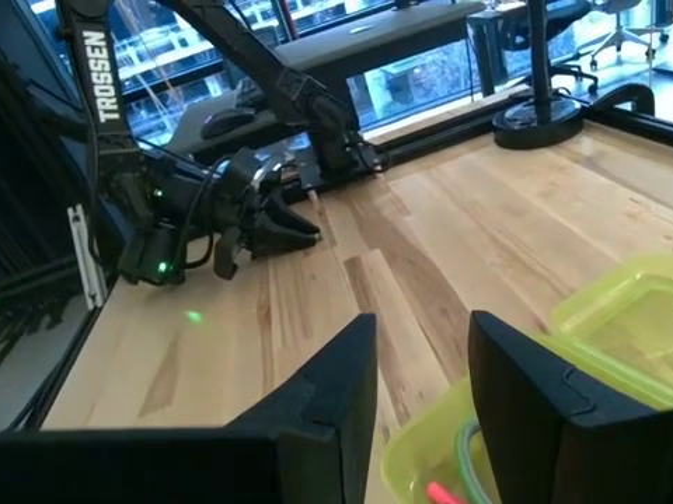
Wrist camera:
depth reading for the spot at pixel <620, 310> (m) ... 0.319
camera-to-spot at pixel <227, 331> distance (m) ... 0.473
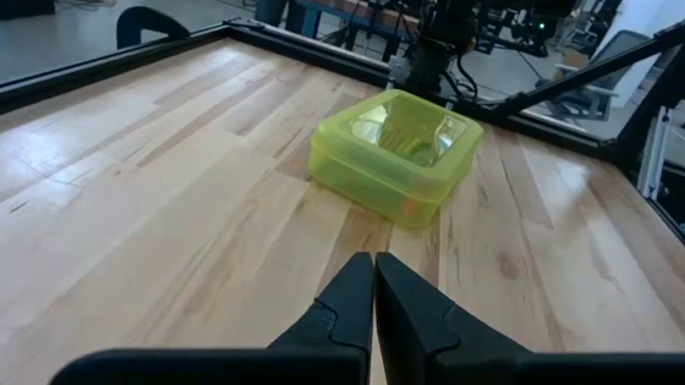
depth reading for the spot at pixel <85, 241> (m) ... 0.260
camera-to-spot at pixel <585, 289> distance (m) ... 0.351
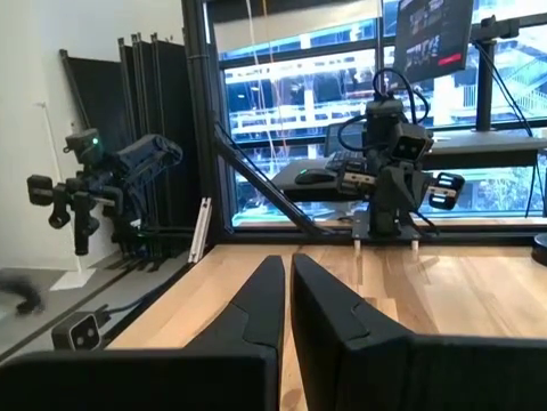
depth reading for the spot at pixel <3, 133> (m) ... 2.739
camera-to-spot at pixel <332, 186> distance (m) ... 1.074
